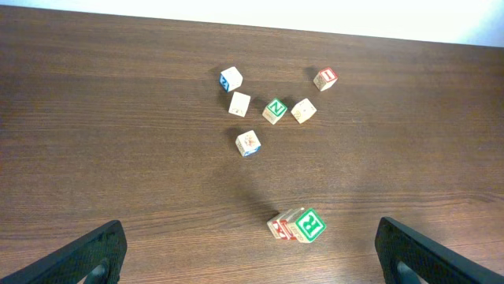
The left-right offset of the pale-lettered block at column 303, row 110 with respect to the end effector is 94 mm to the right.
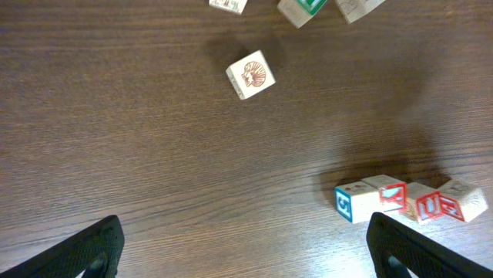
The left-right offset of the pale-lettered block at column 357, row 196 with respect to the end effector is 105 mm to the right.
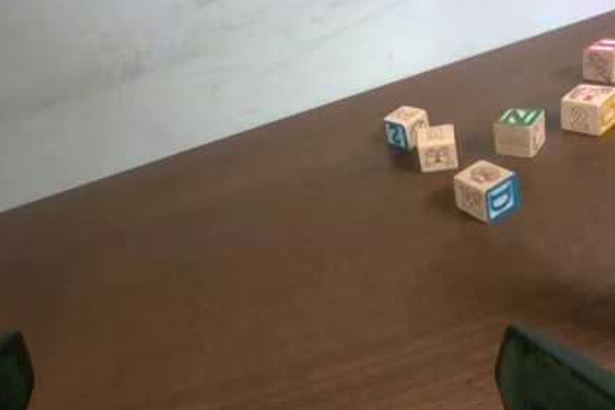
The left-right offset of the pale-lettered block at column 590, row 112 with respect to the end effector is 258 mm to the right.
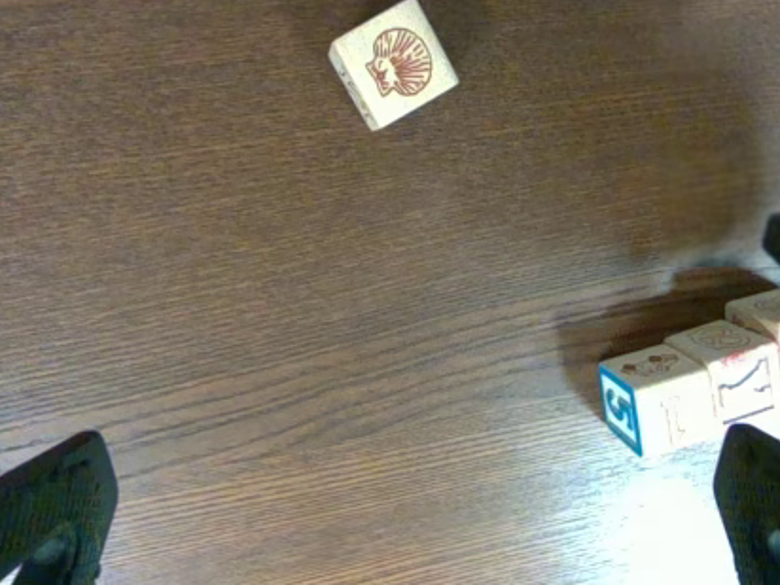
The left-right offset of the butterfly block at column 735, row 354 with respect to the end effector is 119 mm to the right.
